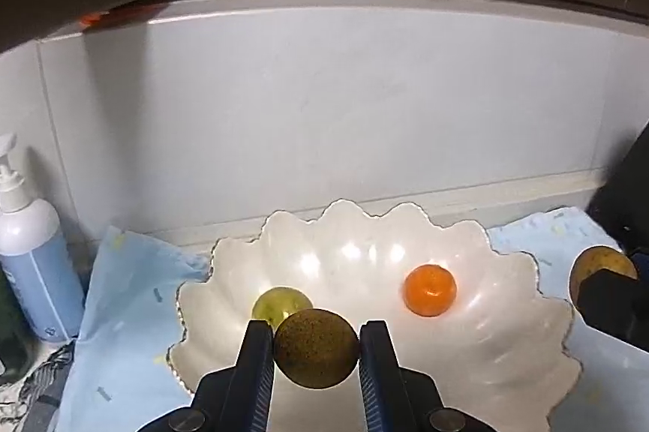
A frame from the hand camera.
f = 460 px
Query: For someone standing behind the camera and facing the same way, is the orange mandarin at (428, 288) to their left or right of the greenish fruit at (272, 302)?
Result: Right
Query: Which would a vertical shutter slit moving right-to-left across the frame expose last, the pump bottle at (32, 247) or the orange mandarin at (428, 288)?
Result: The pump bottle
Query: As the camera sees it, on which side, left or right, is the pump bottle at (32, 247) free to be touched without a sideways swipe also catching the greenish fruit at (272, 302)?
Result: Left
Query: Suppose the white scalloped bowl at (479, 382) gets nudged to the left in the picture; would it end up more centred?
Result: Yes
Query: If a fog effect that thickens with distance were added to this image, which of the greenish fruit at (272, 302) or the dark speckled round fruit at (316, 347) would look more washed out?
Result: The greenish fruit
